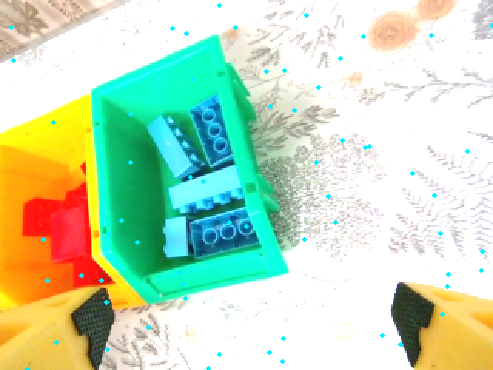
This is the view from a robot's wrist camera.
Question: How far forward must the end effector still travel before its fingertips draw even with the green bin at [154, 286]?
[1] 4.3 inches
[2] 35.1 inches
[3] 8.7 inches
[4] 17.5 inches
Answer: [1]

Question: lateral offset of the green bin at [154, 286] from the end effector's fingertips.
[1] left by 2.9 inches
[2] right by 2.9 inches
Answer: [1]

